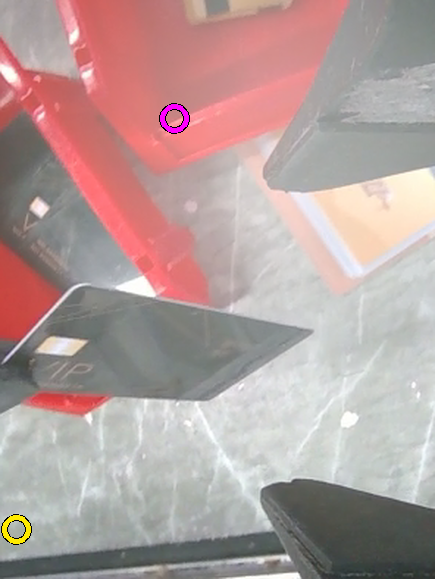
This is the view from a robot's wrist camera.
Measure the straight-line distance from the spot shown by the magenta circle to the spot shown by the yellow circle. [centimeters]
Around 33.2 cm
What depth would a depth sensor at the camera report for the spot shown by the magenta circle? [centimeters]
Around 31.8 cm
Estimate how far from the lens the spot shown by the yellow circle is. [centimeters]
Around 43.6 cm
